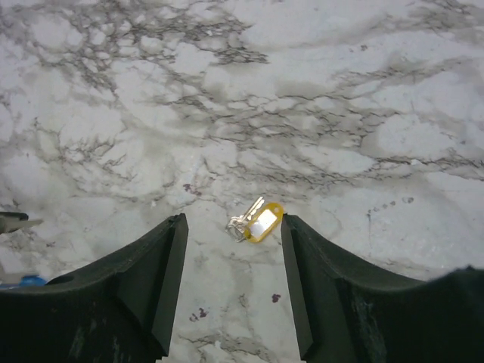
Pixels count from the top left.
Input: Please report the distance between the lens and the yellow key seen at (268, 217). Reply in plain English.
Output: From where the picture was taken, the yellow key seen at (268, 217) is about 305 millimetres away.
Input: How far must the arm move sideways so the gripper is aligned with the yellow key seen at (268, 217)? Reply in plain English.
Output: Measured left/right from the fingertips, the yellow key seen at (268, 217) sits 31 millimetres to the right.
